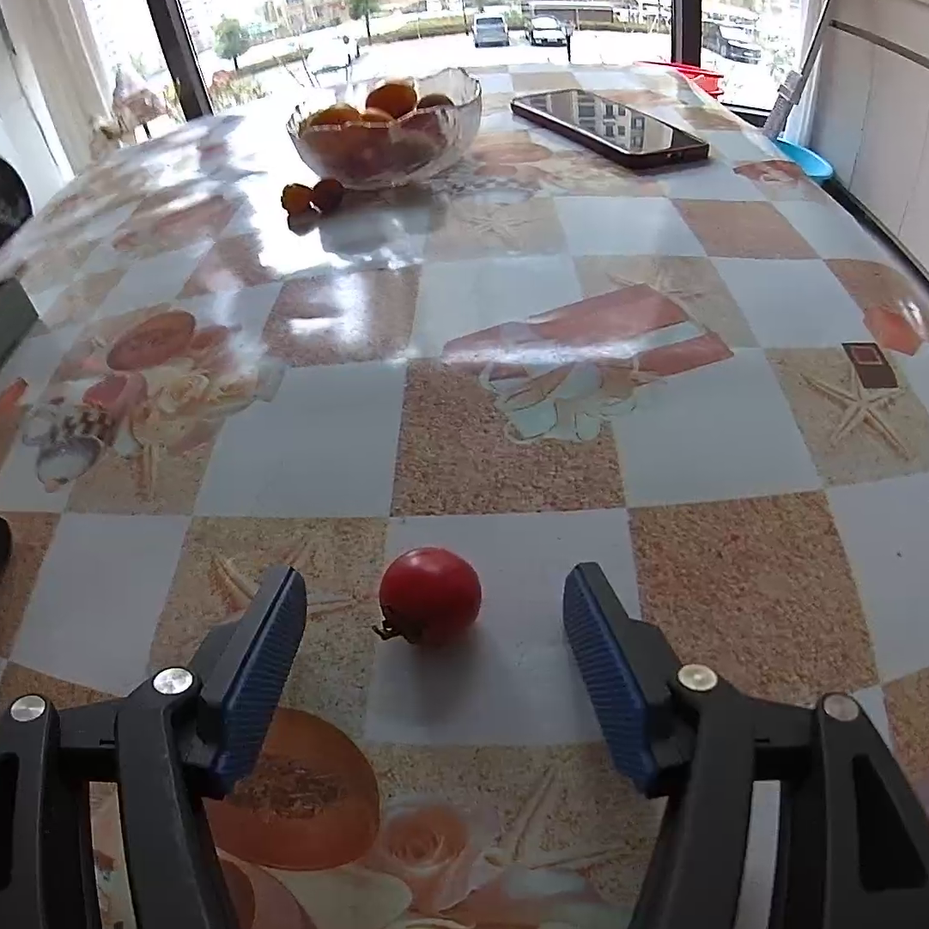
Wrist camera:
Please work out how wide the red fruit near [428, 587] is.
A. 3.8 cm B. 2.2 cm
B. 2.2 cm
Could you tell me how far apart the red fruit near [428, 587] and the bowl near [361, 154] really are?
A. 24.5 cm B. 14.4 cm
A. 24.5 cm
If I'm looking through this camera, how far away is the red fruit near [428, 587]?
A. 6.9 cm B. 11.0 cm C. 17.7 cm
B. 11.0 cm
